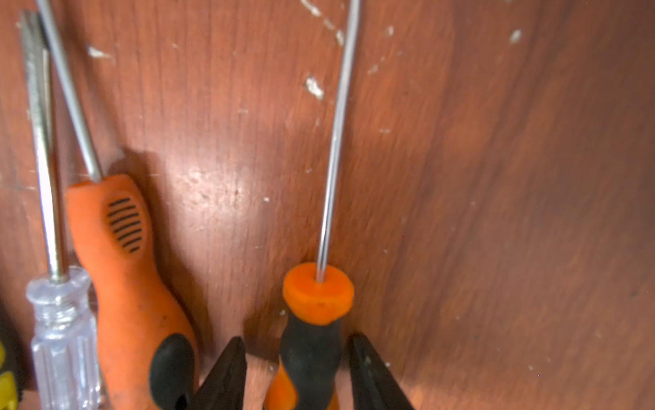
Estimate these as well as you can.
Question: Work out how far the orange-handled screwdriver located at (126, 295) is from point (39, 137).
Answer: ~45 mm

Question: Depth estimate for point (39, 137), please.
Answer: Close to 63 mm.

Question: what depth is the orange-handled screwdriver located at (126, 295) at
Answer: It's roughly 71 mm from the lens.

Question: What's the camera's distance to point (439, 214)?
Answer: 80 mm or so.

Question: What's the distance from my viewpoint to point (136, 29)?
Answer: The depth is 60 mm.

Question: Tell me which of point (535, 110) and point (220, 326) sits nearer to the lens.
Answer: Point (535, 110) is nearer the lens.

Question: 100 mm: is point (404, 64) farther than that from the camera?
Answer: No.

